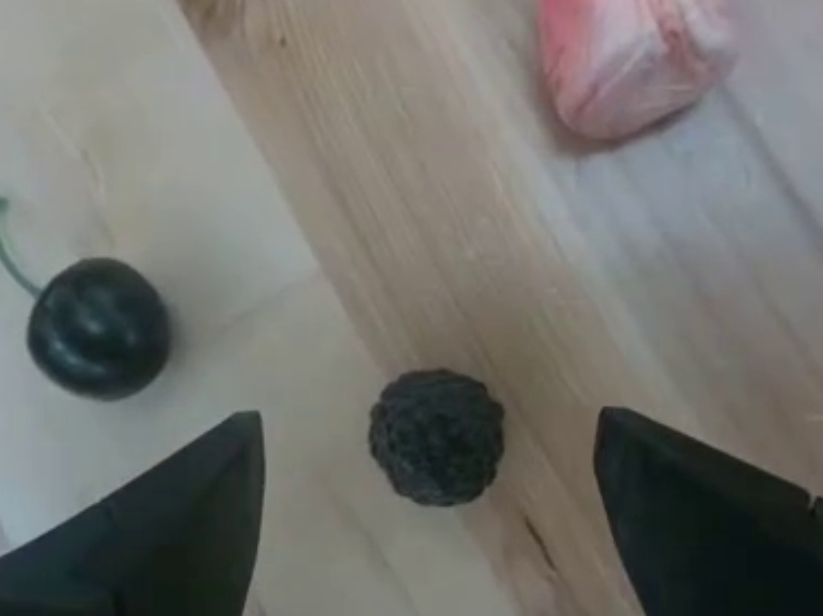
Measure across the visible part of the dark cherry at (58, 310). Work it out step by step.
Actual span ≈ 2.1 cm
Opposite edges: (33, 359), (87, 257)
Span in the image = √((87 − 33)² + (359 − 257)²) = 115 px
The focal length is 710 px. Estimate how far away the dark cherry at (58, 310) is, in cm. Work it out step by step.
Depth = focal length × actual span / span in the image = 710 × 2.1 / 115 = 13.0 cm
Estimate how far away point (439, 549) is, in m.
0.13
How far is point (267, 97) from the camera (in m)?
0.14
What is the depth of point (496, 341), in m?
0.13
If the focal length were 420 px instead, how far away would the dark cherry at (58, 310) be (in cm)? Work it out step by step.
Depth = focal length × actual span / span in the image = 420 × 2.1 / 115 = 7.7 cm
